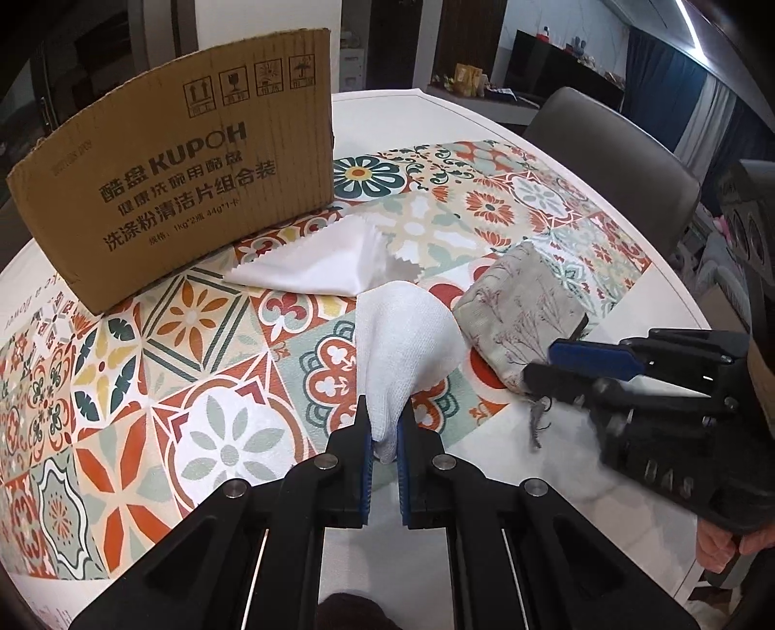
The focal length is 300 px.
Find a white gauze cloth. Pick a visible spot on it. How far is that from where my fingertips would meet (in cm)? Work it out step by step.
Where the fingertips would meet: at (383, 407), depth: about 13.1 cm
White gauze cloth: at (410, 342), depth: about 11.5 cm
Forward = object depth - fingertip depth = 11.5 - 13.1 = -1.6 cm
Right of the fingertips: about 1.0 cm
Down from the fingertips: about -3.0 cm
Total distance = sqrt(forward^2 + right^2 + down^2) = sqrt((-1.6)^2 + 1.0^2 + (-3.0)^2) = 3.5 cm
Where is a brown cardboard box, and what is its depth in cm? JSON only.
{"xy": [213, 147], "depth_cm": 13.6}
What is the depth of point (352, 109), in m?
0.397
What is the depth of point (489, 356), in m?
0.158
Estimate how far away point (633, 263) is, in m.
0.250
